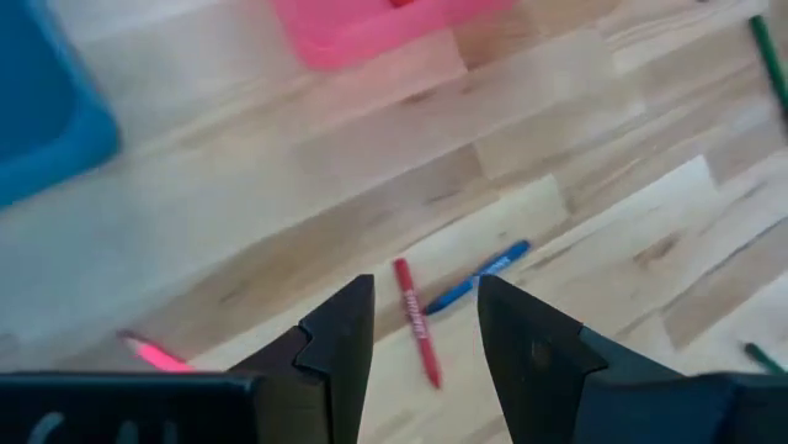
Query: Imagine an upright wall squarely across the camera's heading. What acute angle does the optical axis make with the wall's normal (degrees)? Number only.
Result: 75
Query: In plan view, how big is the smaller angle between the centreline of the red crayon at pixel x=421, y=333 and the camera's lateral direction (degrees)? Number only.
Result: 72
